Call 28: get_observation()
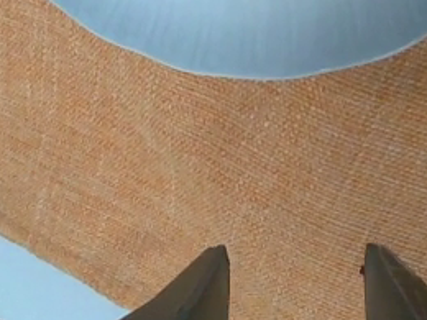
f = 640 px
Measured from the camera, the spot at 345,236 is twenty-two centimetres away.
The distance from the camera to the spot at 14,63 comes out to twenty-seven centimetres.
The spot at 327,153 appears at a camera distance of twenty-one centimetres.
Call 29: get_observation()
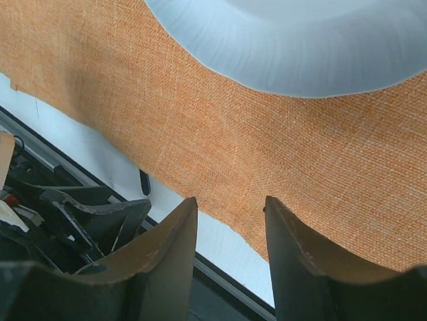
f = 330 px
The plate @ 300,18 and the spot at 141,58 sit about fourteen centimetres from each other.
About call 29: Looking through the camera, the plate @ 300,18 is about fifteen centimetres away.
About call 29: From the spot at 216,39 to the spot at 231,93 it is five centimetres.
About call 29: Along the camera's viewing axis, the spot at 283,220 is eleven centimetres out.
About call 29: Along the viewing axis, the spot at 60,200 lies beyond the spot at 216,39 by seven centimetres.
